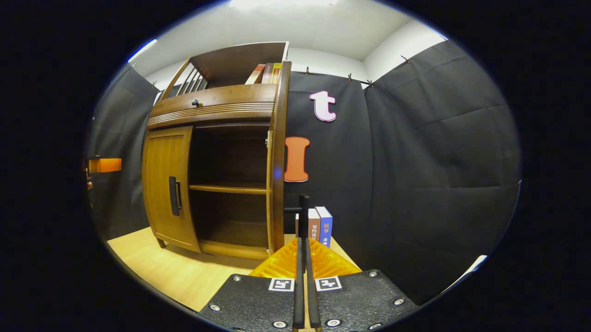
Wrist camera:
**From where this photo was taken, how far away is the point at (350, 213)?
A. 98 centimeters
B. 165 centimeters**
A.

**From where this photo was taken, how far away is the point at (234, 125)?
A. 19 centimeters
B. 43 centimeters
C. 29 centimeters**
B.

**From where this photo was taken, how far away is the point at (287, 182)?
A. 185 centimeters
B. 99 centimeters
C. 347 centimeters
D. 650 centimeters**
B.

**From where this photo was taken, how far away is the point at (255, 145)?
A. 81 centimeters
B. 386 centimeters
C. 845 centimeters
D. 177 centimeters**
A.

**From where this photo was taken, how far away is the point at (298, 118)?
A. 60 centimeters
B. 280 centimeters
C. 100 centimeters
D. 167 centimeters**
C.

**From where this photo was taken, how far away is the point at (333, 174)?
A. 100 centimeters
B. 203 centimeters**
A.

**Tell me if the point at (333, 176) is nearer to the camera than 64 centimeters.
A. Yes
B. No**
B.

